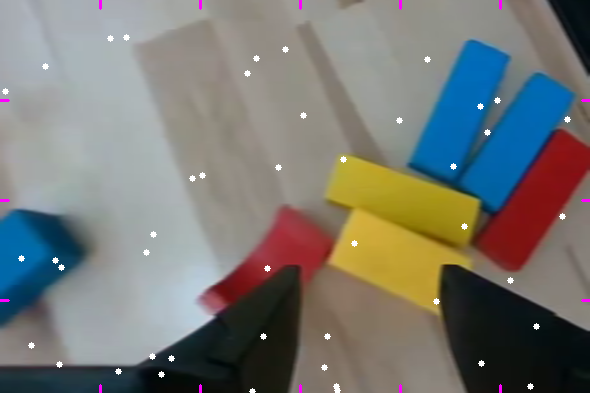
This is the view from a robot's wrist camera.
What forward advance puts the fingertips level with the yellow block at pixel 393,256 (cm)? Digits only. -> 7.2
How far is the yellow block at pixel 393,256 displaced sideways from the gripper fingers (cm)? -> right: 1.8
